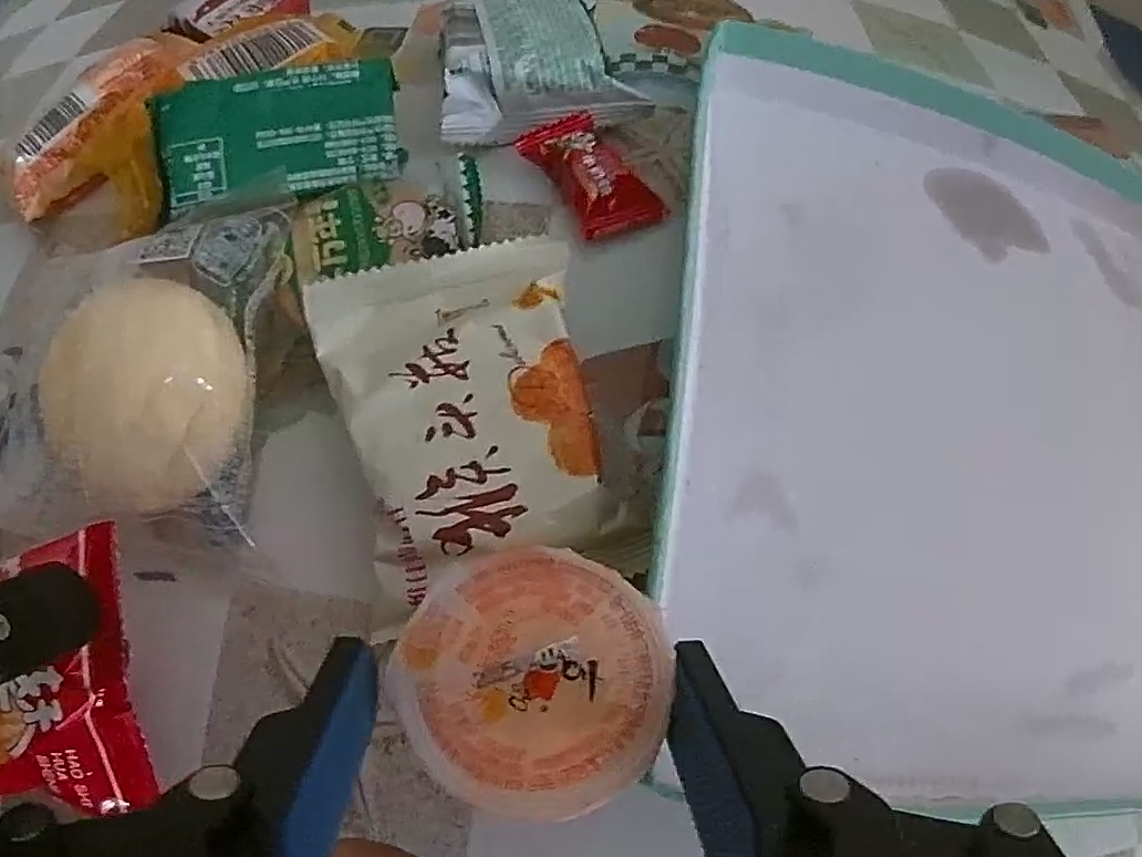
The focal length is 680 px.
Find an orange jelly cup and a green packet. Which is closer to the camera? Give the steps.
Orange jelly cup: at (533, 670), depth: about 11.1 cm
Green packet: at (269, 135), depth: about 16.7 cm
Compare the depths: 11.1 < 16.7
Closer to the camera: orange jelly cup
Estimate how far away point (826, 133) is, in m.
0.201
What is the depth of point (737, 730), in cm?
8.8
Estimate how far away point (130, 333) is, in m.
0.135
